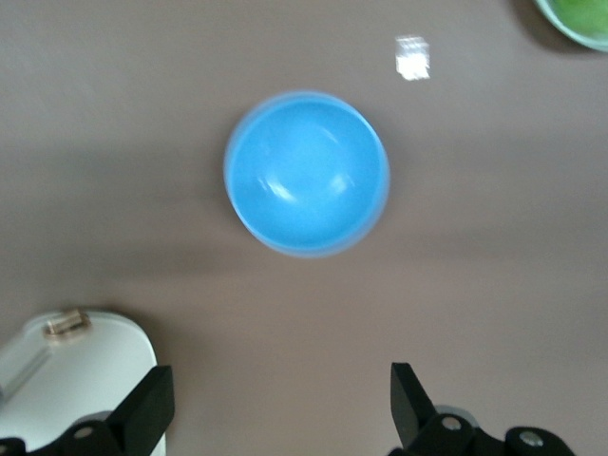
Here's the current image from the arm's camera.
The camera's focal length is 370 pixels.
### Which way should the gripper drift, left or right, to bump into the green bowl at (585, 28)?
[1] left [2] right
2

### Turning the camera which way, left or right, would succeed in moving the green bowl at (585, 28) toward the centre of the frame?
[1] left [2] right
2

